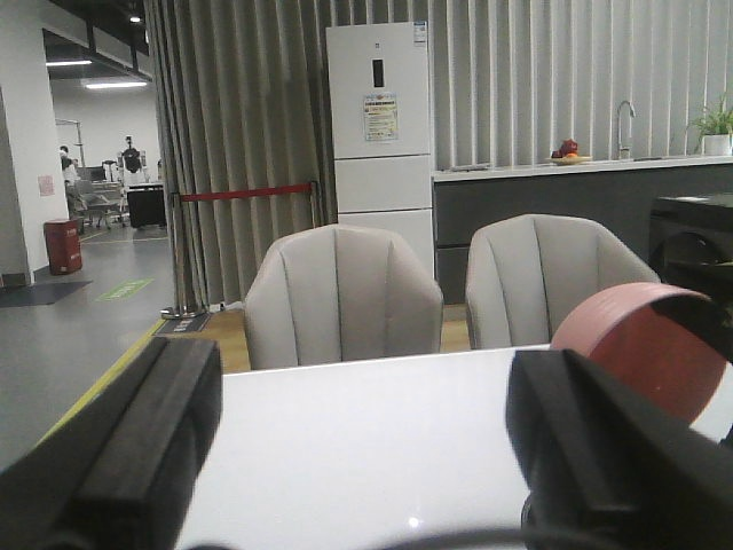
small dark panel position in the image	(378, 73)
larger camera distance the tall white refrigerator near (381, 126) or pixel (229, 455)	the tall white refrigerator near (381, 126)
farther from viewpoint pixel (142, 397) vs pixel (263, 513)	pixel (263, 513)
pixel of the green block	no green block visible
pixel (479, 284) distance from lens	135.2 cm
